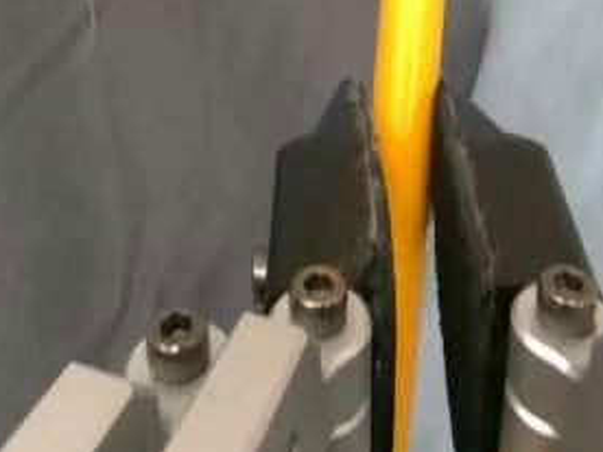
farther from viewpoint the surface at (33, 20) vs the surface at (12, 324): surface at (33, 20)
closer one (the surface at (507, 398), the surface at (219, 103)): surface at (507, 398)
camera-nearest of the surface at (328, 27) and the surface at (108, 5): surface at (108, 5)
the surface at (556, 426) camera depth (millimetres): 85
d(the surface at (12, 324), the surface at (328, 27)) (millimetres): 195
